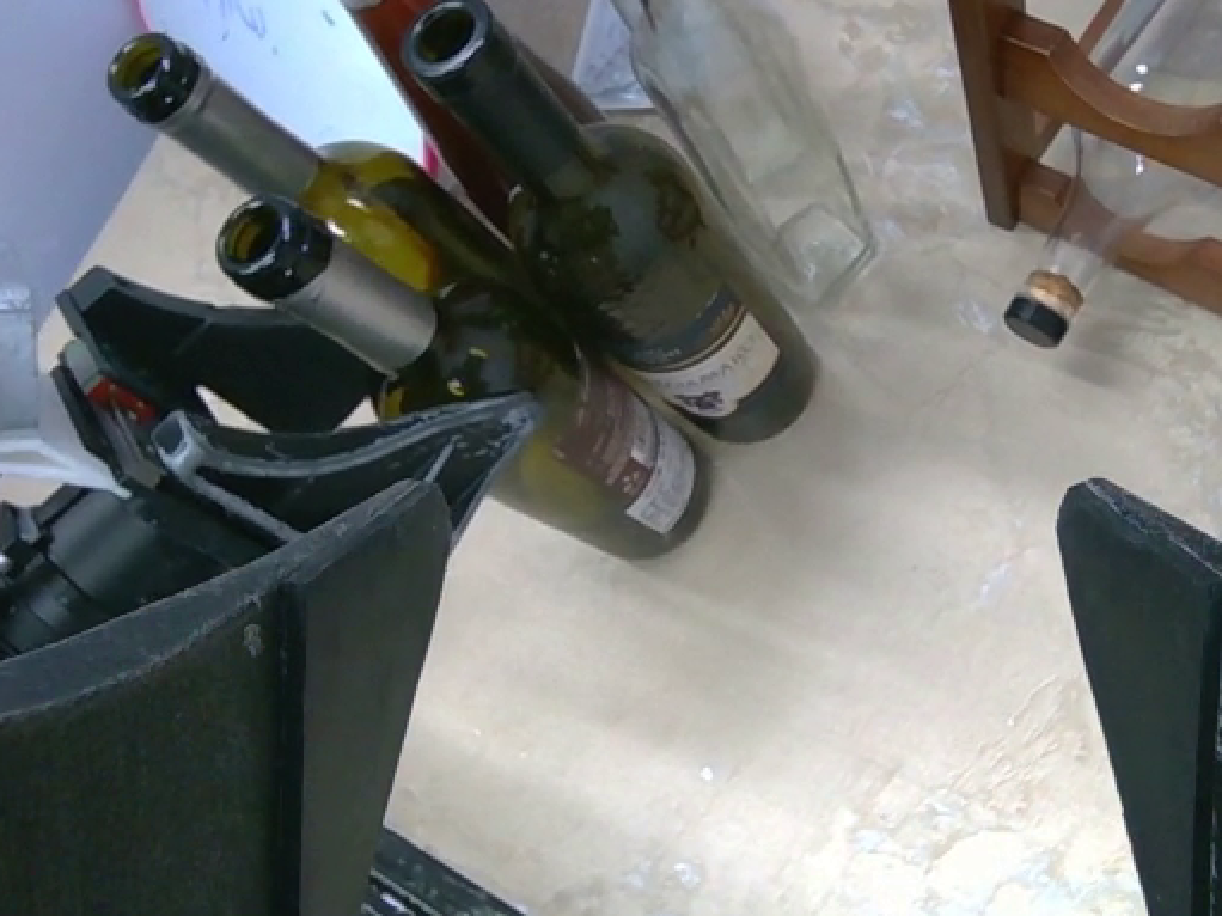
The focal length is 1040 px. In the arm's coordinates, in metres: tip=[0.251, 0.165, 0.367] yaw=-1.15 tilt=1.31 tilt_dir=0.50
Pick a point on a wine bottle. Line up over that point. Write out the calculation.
Wine bottle: pixel (649, 281)
Where the gripper would land: (988, 724)
Gap right in the image ≈ -0.092 m
Gap up in the image ≈ 0.142 m
Image right, in the arm's axes = (cos(yaw), sin(yaw)) = (cos(-1.15), sin(-1.15)) = (0.408, -0.913)
Image up, in the arm's axes = (-sin(yaw), cos(yaw)) = (0.913, 0.408)
Move = gap right * image right + gap up * image up = -0.092 * (0.408, -0.913) + 0.142 * (0.913, 0.408) = (0.092, 0.142) m
Target = tip + move = (0.251, 0.165) + (0.092, 0.142) = (0.343, 0.307) m
Distance to move = sqrt(0.092^2 + 0.142^2) = 0.169 m
Lined up already (within 0.02 m)? 0.169 >= 0.02, so no
